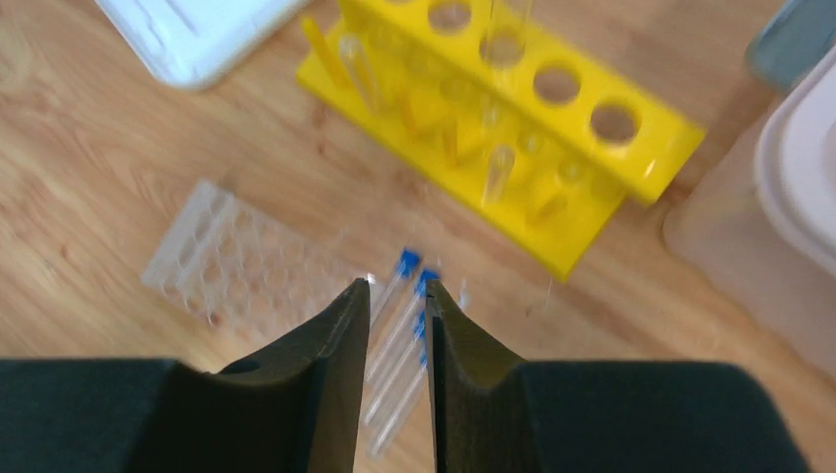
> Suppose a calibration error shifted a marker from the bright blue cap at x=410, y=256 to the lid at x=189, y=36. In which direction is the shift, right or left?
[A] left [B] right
A
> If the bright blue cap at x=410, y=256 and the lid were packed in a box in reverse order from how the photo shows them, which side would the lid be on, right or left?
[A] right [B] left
A
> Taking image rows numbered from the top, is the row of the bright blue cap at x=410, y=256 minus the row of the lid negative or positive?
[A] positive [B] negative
A
